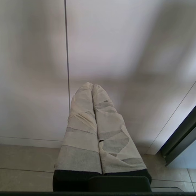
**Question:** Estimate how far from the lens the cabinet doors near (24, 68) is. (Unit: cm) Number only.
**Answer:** 58.5

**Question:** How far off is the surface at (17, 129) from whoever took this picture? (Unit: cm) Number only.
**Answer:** 91.0

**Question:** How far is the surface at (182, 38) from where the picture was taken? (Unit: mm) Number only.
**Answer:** 527

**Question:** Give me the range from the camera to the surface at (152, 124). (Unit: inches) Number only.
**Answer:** 34.8

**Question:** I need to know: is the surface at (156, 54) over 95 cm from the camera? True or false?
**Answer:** false

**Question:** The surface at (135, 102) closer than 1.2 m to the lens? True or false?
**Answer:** true

